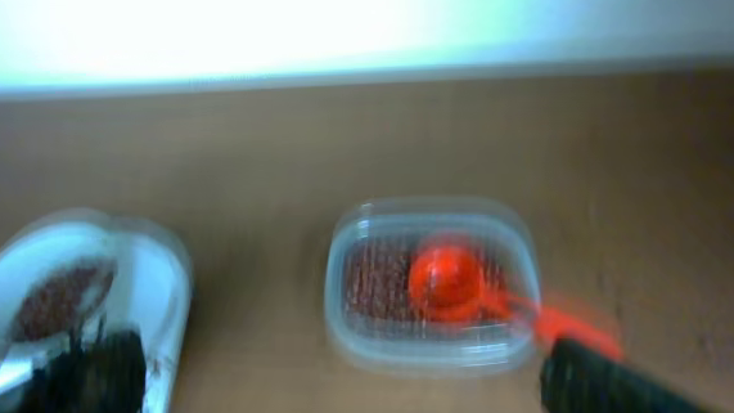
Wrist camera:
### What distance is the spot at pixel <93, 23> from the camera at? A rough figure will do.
It's about 21 in away.

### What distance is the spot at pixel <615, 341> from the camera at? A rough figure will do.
It's about 14 in away.

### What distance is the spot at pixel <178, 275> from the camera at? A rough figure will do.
It's about 15 in away.

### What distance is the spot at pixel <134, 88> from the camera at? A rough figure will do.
It's about 24 in away.

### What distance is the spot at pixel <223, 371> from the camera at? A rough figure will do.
It's about 14 in away.

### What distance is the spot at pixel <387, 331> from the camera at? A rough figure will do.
It's about 12 in away.

